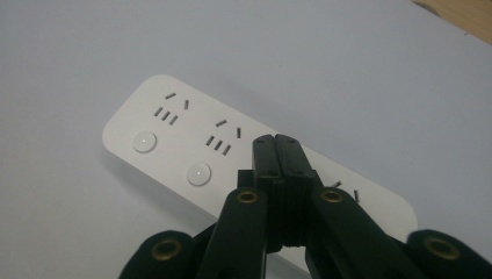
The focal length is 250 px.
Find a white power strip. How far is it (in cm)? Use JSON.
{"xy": [178, 135], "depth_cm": 16.3}
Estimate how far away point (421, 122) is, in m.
0.210
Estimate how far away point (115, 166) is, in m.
0.187
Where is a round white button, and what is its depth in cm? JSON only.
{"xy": [199, 174], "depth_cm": 15.3}
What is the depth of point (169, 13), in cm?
24.9
